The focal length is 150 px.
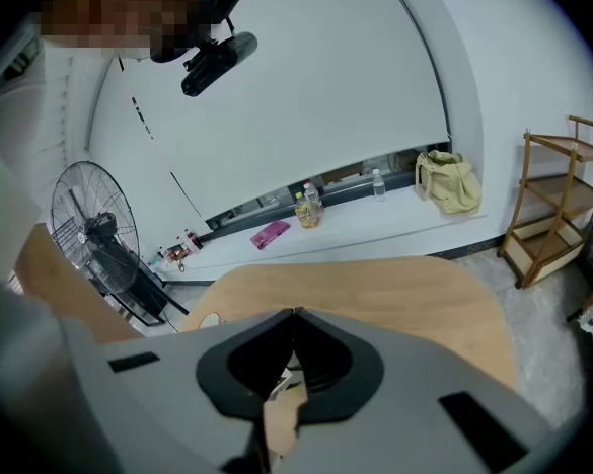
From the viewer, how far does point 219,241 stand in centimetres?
129.2

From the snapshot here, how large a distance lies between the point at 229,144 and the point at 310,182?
0.511m

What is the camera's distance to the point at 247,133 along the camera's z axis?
0.686 m

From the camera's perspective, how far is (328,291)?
16.22 inches

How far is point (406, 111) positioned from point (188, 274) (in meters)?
2.133

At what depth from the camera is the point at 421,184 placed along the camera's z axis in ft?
2.104

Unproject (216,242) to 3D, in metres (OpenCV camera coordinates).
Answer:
(-0.735, 0.053, 1.306)

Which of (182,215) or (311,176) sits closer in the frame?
(311,176)

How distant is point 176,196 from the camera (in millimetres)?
1052

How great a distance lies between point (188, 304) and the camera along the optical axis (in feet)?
4.597

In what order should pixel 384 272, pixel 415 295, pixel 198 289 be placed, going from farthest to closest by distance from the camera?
1. pixel 198 289
2. pixel 384 272
3. pixel 415 295

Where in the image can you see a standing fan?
(98,239)

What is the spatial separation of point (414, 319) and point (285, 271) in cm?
41.4

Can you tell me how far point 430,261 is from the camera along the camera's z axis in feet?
1.096

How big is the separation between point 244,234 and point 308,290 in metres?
0.862

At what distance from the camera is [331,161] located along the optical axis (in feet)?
2.324

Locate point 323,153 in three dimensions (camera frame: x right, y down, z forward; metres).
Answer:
(0.136, -0.410, 0.691)

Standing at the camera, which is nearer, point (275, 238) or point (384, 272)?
point (384, 272)
